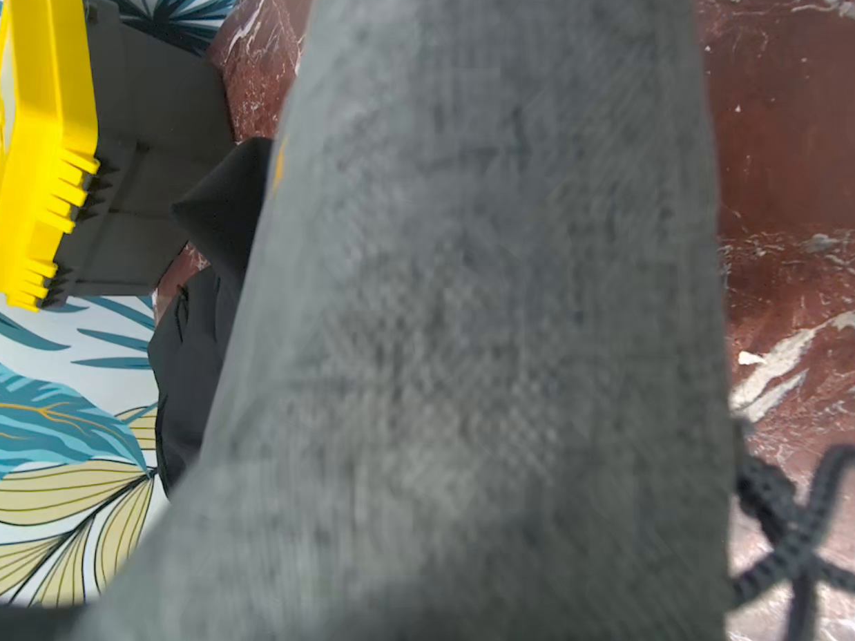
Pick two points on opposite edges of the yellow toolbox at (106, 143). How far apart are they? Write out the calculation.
Actual size ≈ 33.4 cm
Endpoints: (83, 295), (125, 25)
Size in pixels = √((125 - 83)² + (295 - 25)²) = 273 px
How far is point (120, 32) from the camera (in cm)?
46.3
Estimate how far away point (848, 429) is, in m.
0.19
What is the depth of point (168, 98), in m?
0.48
